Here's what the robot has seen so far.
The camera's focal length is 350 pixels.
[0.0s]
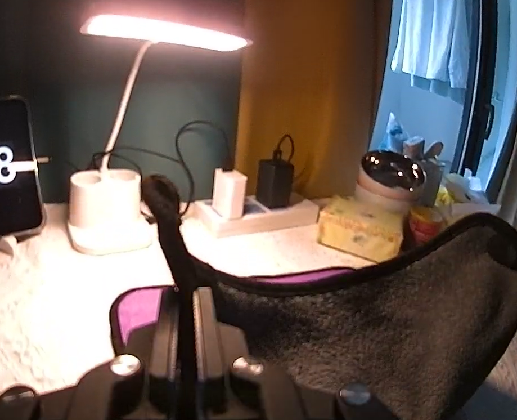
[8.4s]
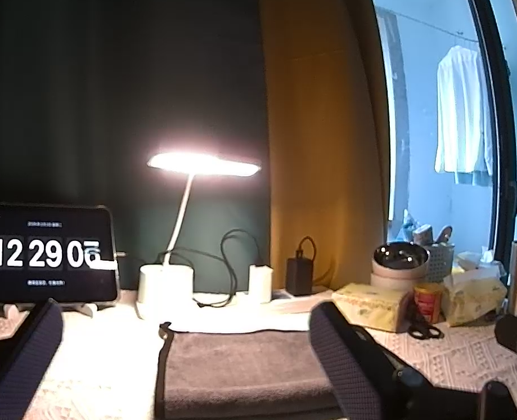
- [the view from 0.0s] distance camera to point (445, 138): 78in.
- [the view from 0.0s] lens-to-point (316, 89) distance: 20in.
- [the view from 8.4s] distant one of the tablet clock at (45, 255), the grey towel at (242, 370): The tablet clock.
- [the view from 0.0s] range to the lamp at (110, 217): 16in.
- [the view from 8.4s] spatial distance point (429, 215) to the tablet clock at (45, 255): 102in.
